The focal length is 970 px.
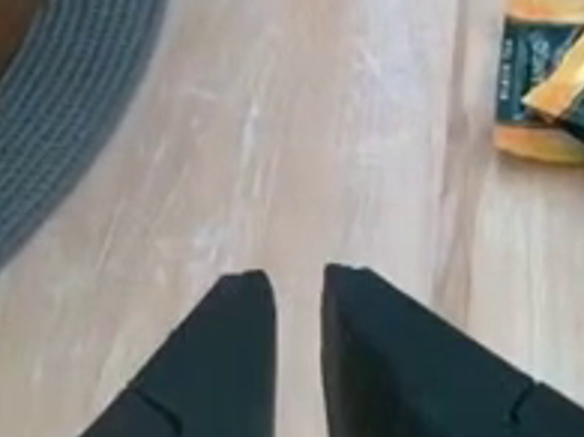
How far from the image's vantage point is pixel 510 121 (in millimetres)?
273

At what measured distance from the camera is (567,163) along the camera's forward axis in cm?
26.8

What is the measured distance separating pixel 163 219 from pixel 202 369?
204mm

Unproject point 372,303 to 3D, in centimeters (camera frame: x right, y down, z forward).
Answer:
(0.8, 0.8, 9.7)

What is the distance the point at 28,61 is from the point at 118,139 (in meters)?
0.055

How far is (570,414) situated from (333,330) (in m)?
0.028

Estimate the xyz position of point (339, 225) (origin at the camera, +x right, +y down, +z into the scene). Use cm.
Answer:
(1.2, 0.1, 26.9)

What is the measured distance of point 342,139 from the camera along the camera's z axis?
0.287 m

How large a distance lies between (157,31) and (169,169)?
0.064m

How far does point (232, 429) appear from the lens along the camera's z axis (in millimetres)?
70

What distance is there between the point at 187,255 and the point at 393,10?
0.110 metres

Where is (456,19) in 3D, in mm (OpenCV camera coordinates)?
(51, -63, 308)

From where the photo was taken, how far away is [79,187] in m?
0.293

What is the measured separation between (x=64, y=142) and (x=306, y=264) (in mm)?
94

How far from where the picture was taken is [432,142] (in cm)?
28.1

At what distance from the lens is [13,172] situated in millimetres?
300

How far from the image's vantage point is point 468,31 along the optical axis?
1.001 feet

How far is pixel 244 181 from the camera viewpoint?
0.284 m
